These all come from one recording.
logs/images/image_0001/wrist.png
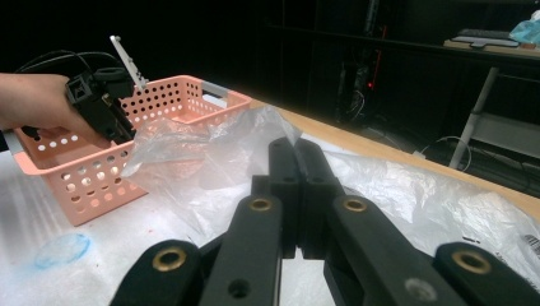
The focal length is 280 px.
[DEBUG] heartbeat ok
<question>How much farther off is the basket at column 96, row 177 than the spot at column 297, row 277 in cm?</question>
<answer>4.9cm</answer>
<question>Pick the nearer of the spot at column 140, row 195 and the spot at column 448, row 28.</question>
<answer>the spot at column 140, row 195</answer>
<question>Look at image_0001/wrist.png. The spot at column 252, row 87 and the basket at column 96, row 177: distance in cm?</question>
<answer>137.1cm</answer>
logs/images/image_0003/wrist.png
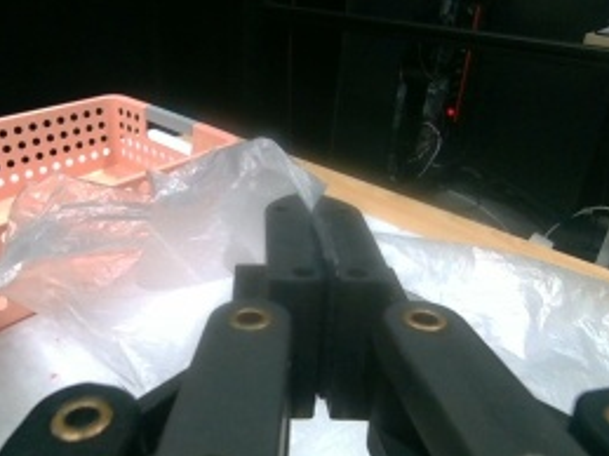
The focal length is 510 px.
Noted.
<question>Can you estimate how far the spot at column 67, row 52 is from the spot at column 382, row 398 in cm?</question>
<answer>127.3cm</answer>
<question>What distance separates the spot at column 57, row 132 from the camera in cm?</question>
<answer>51.5cm</answer>
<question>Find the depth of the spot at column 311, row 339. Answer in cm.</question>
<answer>8.2cm</answer>
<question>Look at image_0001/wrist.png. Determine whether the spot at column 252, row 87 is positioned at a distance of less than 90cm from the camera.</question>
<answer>no</answer>
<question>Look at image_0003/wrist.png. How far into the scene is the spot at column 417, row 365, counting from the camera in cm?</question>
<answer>6.3cm</answer>
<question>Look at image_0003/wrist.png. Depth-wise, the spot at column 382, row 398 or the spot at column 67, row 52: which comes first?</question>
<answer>the spot at column 382, row 398</answer>
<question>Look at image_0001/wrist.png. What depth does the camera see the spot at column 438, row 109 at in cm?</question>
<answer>160.3cm</answer>
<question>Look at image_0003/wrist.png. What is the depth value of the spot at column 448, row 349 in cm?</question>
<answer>6.7cm</answer>
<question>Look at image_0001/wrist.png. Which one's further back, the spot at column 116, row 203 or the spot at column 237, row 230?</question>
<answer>the spot at column 116, row 203</answer>
